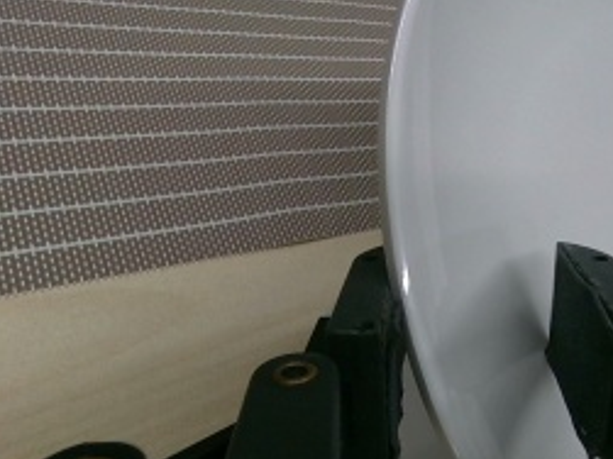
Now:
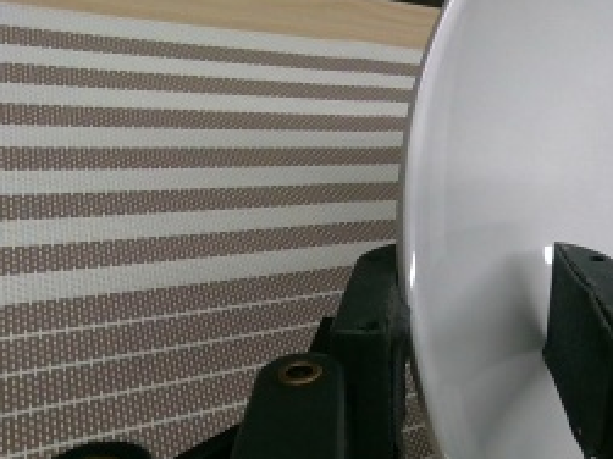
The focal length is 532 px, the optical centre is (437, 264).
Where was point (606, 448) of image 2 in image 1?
on the gripper
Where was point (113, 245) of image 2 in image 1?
out of view
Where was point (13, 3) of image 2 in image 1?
out of view
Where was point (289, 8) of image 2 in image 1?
out of view
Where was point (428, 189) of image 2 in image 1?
moved
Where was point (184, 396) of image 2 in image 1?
[34, 10]
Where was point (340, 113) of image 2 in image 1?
out of view
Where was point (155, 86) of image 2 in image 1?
out of view
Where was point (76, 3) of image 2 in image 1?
out of view
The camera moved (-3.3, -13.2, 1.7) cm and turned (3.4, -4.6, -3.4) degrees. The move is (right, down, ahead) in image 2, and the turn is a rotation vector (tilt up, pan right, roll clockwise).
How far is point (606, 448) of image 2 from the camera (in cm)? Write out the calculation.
Same point in image 1: it moves with the camera, so can't triangulate
Depth ≈ 7.6 cm
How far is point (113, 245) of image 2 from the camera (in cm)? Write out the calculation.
Same point in image 1: out of view, so can't triangulate
Depth ≈ 19.9 cm
